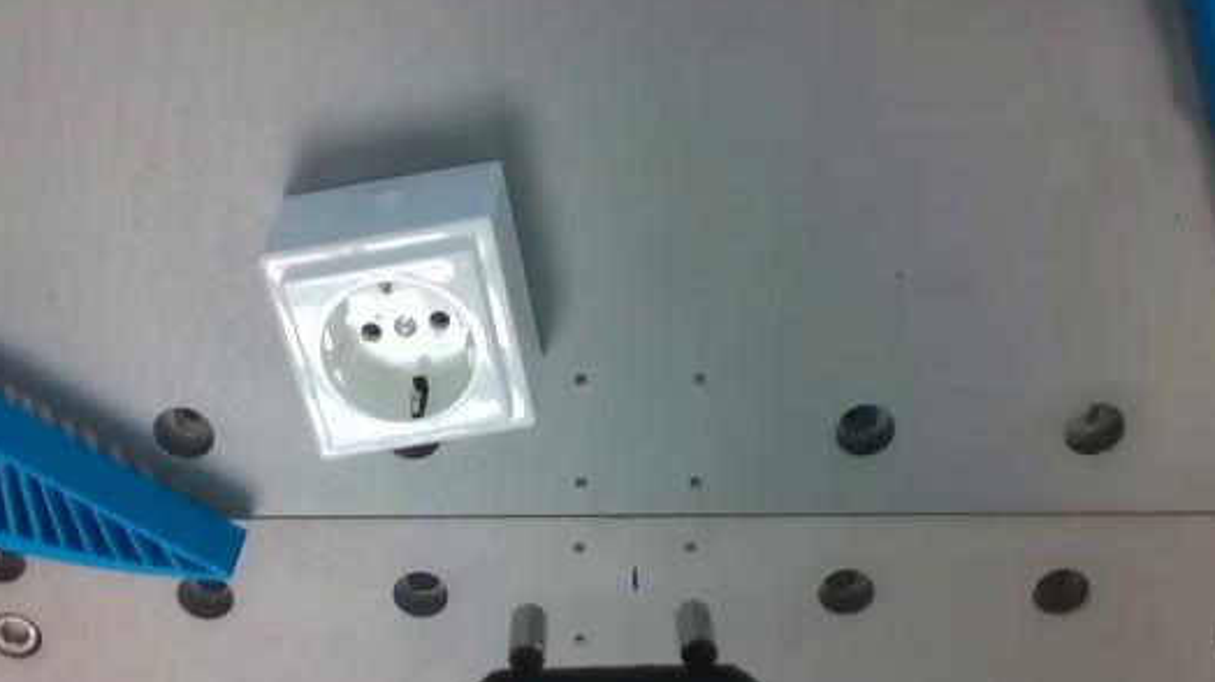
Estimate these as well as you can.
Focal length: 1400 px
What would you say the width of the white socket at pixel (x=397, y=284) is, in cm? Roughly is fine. 7 cm
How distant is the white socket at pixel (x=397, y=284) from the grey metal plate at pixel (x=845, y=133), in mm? 132 mm
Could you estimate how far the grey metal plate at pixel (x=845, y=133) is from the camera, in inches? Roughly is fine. 15 in
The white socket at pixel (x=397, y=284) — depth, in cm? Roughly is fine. 37 cm
